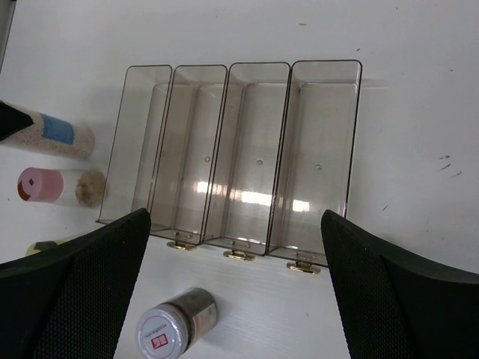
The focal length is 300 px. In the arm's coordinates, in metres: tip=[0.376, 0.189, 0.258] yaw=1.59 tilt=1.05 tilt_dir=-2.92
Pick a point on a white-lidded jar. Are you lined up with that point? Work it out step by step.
White-lidded jar: pixel (162, 333)
Going straight down, the gripper lands at: (306, 218)
Error right in the picture ≈ -0.144 m
Error up in the picture ≈ -0.125 m
Picture right, in the arm's axes = (cos(yaw), sin(yaw)) = (cos(1.59), sin(1.59)) = (-0.019, 1.000)
Picture up, in the arm's axes = (-sin(yaw), cos(yaw)) = (-1.000, -0.019)
Move = error right × picture right + error up × picture up = -0.144 × (-0.019, 1.000) + (-0.125) × (-1.000, -0.019) = (0.128, -0.142) m
Goal = tip + move = (0.376, 0.189) + (0.128, -0.142) = (0.504, 0.047) m
Length of the move = √(0.128² + (-0.142)²) = 0.191 m
Lined up (within 0.02 m)? 0.191 ≥ 0.02, so no
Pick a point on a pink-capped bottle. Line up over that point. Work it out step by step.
Pink-capped bottle: pixel (42, 184)
Going straight down, the gripper lands at: (306, 218)
Error right in the picture ≈ -0.326 m
Error up in the picture ≈ 0.042 m
Picture right, in the arm's axes = (cos(yaw), sin(yaw)) = (cos(1.59), sin(1.59)) = (-0.019, 1.000)
Picture up, in the arm's axes = (-sin(yaw), cos(yaw)) = (-1.000, -0.019)
Move = error right × picture right + error up × picture up = -0.326 × (-0.019, 1.000) + 0.042 × (-1.000, -0.019) = (-0.036, -0.327) m
Goal = tip + move = (0.376, 0.189) + (-0.036, -0.327) = (0.340, -0.138) m
Length of the move = √((-0.036)² + (-0.327)²) = 0.329 m
Lined up already (within 0.02 m)? 0.329 ≥ 0.02, so no
